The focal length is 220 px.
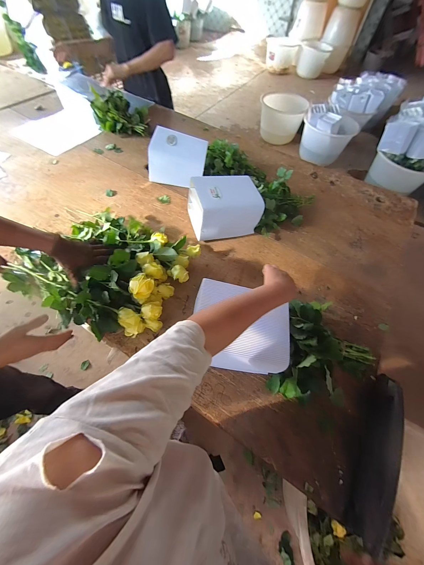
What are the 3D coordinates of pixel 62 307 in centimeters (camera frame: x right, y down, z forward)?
(-41.0, 6.8, 60.6)

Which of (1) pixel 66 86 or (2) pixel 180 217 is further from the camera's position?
(1) pixel 66 86

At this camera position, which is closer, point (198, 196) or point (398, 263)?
point (198, 196)

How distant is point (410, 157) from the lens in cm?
205.4

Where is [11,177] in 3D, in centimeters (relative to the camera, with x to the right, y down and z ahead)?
(-81.3, -42.4, 89.4)

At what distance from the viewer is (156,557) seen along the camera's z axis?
0.456ft

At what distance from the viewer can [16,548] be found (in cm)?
9.7

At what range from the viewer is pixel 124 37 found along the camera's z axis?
1106 millimetres

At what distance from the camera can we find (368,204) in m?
0.940

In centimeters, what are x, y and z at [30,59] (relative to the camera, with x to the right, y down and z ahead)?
(-128.1, -157.2, 155.3)

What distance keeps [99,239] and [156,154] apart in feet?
1.337

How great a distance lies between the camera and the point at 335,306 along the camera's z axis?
2.191ft

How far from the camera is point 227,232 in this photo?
0.756 meters

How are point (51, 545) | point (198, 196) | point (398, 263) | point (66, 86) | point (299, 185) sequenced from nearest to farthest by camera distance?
point (51, 545), point (198, 196), point (398, 263), point (299, 185), point (66, 86)

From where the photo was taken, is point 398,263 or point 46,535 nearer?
point 46,535

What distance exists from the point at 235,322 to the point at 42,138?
131.2cm

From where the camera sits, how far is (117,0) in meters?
1.024

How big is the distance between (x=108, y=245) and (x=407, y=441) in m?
1.239

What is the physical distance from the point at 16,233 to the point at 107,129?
0.882 metres

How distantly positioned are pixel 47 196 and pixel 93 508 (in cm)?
104.1

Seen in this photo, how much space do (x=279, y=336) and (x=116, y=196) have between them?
808mm

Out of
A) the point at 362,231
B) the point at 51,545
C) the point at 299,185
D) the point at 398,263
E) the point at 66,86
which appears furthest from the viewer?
the point at 66,86

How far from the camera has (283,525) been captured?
0.948m
